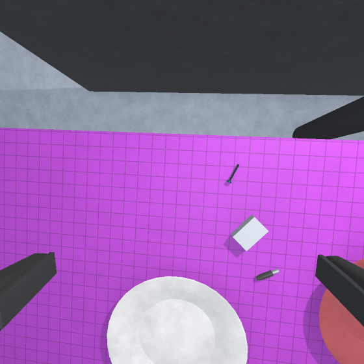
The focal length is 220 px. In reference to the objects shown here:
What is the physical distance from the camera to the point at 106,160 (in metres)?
0.358

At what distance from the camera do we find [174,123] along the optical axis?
104.0 cm

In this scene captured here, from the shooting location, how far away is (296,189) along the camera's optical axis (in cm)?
32.8

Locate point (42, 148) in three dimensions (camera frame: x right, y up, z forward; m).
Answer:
(-0.236, 0.057, 0.369)

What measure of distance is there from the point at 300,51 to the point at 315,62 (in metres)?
0.091

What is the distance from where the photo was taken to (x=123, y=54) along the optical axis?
0.704 metres

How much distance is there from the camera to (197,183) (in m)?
0.344

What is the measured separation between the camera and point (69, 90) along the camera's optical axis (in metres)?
1.089

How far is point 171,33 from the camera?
1.899 feet

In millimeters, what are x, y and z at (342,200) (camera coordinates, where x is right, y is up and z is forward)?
(236, -27, 321)

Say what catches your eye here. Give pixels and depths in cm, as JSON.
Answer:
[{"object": "plate", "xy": [175, 326], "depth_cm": 35.6}, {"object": "plug", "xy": [266, 274], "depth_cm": 33.2}, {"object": "block", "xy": [249, 232], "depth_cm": 32.0}, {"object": "bolt", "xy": [232, 174], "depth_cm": 33.1}]

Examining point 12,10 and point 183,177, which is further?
point 12,10

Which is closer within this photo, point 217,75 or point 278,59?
point 278,59

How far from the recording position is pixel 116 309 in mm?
346

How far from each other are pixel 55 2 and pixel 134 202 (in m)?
0.499

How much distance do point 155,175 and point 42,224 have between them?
0.217m

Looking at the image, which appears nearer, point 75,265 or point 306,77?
point 75,265

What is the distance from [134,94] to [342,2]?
0.826 m
